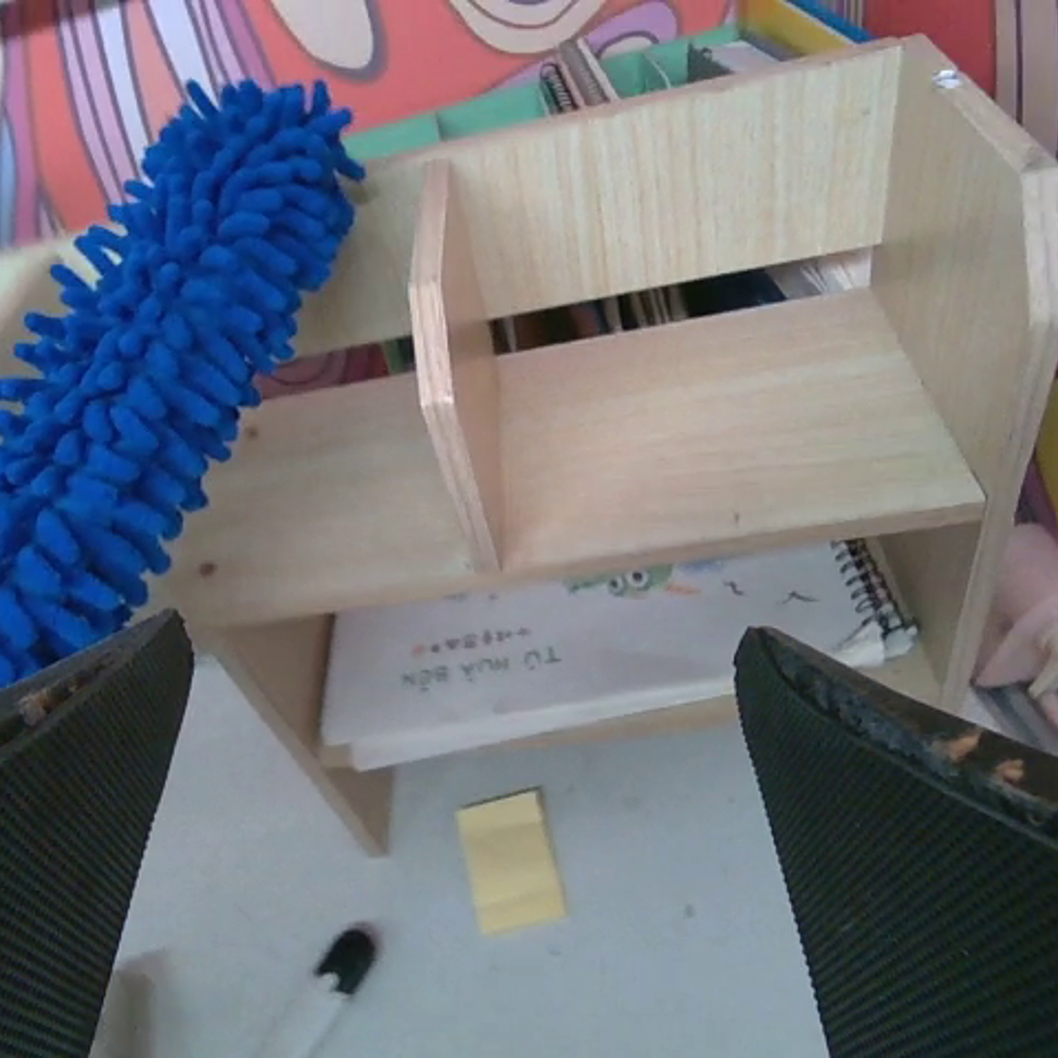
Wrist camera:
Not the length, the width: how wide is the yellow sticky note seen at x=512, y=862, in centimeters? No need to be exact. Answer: 5
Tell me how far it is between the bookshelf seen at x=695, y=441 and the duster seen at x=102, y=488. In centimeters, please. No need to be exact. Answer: 24
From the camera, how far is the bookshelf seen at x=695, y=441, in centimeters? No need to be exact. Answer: 37
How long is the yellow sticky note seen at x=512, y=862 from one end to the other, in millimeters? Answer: 76
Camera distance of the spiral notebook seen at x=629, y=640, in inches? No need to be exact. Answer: 18
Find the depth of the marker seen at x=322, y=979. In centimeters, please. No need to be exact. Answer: 49
